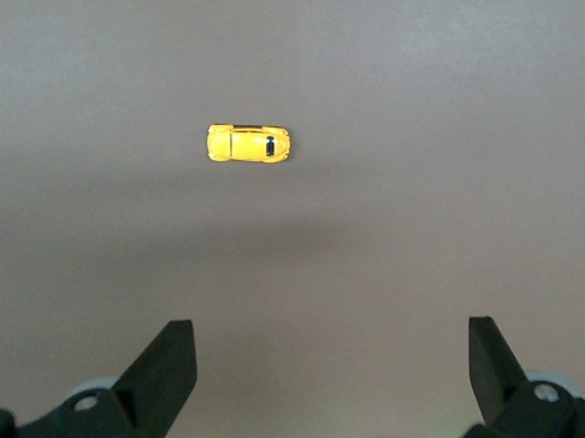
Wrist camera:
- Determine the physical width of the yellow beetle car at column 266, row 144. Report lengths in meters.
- About 0.044 meters.
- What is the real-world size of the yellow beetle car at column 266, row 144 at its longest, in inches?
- About 4.0 inches.
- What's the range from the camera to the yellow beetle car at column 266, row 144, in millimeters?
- About 577 millimeters.
